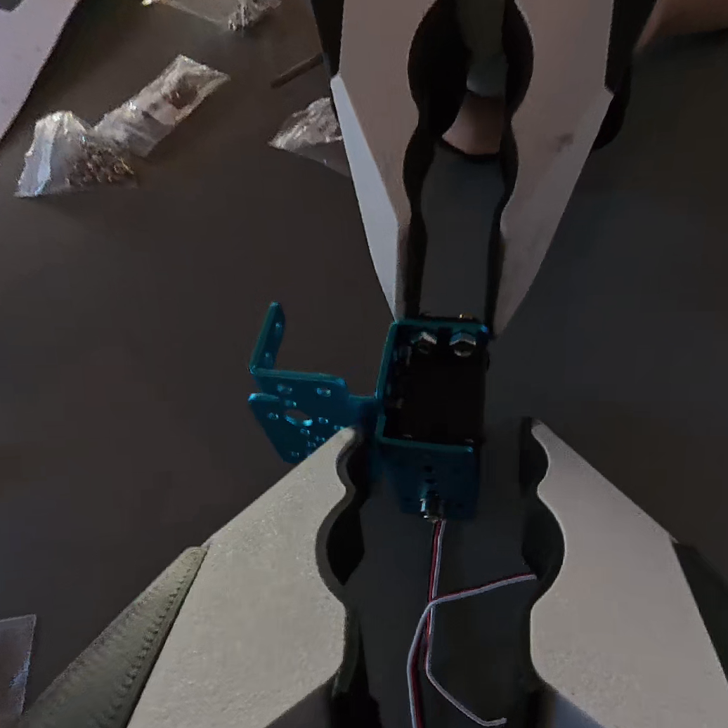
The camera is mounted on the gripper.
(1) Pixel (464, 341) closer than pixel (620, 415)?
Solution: yes
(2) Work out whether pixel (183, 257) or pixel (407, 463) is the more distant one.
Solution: pixel (183, 257)
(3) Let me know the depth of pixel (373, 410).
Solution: approximately 14.8 centimeters
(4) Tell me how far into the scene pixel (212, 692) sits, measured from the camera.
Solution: approximately 6.7 centimeters
